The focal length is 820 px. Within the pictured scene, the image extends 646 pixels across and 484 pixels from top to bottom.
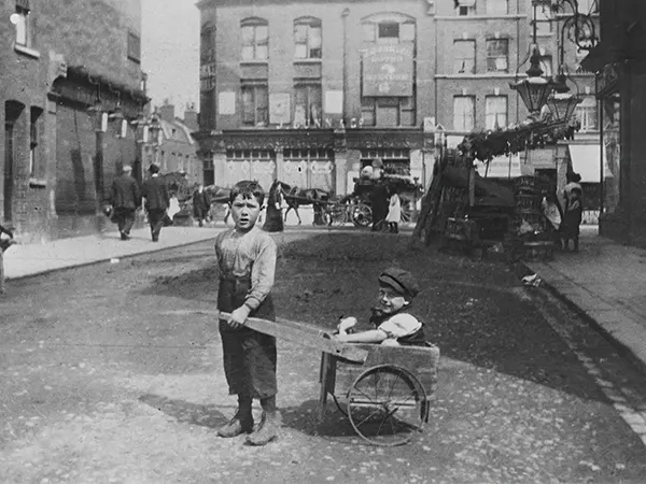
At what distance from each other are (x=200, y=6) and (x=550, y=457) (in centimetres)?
4501

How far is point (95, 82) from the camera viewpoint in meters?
23.2

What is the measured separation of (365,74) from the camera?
1848 inches

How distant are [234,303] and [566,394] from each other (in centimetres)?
254

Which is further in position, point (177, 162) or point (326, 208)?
point (177, 162)

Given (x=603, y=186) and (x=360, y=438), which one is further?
(x=603, y=186)

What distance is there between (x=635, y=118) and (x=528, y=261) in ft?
21.2

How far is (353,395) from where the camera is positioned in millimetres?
4535

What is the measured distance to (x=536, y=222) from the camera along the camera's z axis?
629 inches

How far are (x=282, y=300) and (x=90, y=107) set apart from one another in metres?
14.3

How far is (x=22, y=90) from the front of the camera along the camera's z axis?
18688 millimetres

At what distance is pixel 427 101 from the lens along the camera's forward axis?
43.9 metres

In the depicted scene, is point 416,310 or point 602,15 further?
point 602,15

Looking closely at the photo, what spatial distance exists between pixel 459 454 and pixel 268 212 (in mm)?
20306

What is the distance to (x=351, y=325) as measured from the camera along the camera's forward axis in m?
4.75

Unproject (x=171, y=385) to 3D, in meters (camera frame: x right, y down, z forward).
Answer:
(-1.06, 1.00, 5.74)

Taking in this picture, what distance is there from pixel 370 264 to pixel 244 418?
34.5 feet

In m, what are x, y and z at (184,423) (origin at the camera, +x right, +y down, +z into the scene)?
(-0.81, 1.06, 4.79)

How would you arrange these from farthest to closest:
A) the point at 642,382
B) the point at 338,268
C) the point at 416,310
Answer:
the point at 338,268
the point at 416,310
the point at 642,382

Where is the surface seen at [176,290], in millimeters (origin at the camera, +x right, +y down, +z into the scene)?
(-1953, 651, 10930)

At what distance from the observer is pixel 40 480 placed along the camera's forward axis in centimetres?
381

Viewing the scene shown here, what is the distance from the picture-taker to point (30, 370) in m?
6.14

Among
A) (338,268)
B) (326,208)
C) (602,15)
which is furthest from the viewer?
(326,208)
